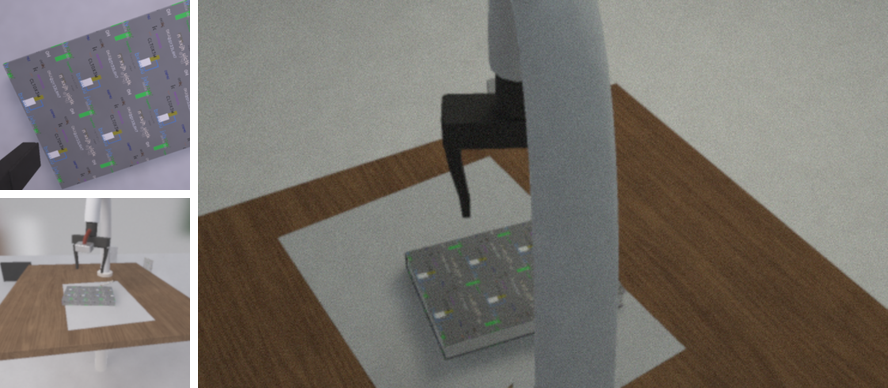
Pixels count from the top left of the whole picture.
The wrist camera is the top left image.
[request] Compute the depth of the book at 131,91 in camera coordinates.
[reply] Somewhere near 18.1 centimetres.
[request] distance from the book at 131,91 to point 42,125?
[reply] Around 9.4 centimetres, point to point.
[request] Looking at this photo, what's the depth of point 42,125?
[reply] About 20.7 centimetres.
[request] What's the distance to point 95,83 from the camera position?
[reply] I'd say 18.6 centimetres.
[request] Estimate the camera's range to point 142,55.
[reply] It's 17.1 centimetres away.
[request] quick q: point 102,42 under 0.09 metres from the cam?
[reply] nope
